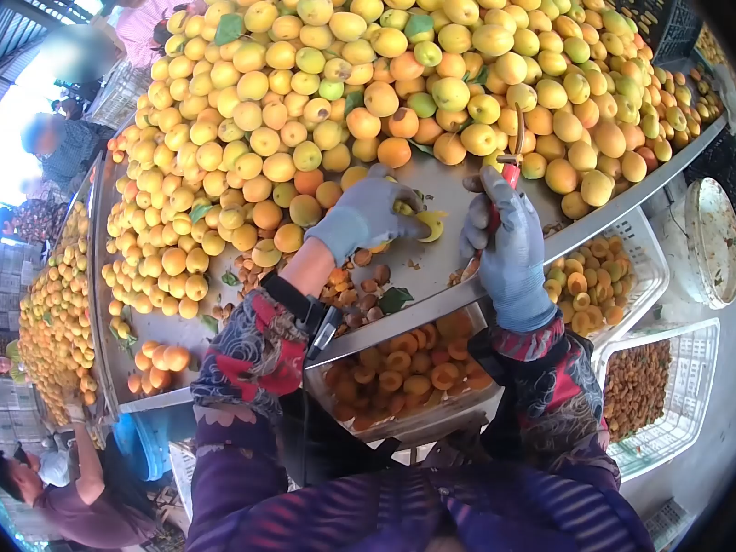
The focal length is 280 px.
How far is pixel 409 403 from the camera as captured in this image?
516 mm

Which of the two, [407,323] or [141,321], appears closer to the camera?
[407,323]

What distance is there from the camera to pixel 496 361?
0.275m

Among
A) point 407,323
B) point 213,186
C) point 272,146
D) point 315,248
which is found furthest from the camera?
point 213,186

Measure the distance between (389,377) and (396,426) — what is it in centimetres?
10.1

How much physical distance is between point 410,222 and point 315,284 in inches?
5.28

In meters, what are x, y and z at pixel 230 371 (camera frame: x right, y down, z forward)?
(-0.121, 0.087, 0.222)

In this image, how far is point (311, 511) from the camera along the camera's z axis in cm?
16.4

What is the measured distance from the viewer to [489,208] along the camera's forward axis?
0.238 meters

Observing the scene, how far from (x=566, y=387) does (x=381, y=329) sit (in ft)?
0.725

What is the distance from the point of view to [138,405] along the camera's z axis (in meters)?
0.449

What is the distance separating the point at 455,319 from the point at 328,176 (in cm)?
35.6

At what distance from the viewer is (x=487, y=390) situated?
46.1 centimetres

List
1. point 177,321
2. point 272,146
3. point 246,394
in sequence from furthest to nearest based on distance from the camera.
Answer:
point 177,321, point 272,146, point 246,394

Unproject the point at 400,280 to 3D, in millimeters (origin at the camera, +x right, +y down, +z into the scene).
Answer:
(44, 7, 383)

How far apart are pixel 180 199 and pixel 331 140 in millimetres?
297

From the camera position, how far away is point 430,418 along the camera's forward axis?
18.37 inches

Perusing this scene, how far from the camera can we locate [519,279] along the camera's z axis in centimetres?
21.5

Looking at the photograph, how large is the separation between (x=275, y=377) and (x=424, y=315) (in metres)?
0.176

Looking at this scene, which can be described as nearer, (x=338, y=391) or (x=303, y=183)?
(x=303, y=183)

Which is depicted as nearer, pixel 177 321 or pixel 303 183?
pixel 303 183

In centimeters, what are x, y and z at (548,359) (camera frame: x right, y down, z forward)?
(17.4, 8.1, 22.2)

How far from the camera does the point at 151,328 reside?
1.723 feet
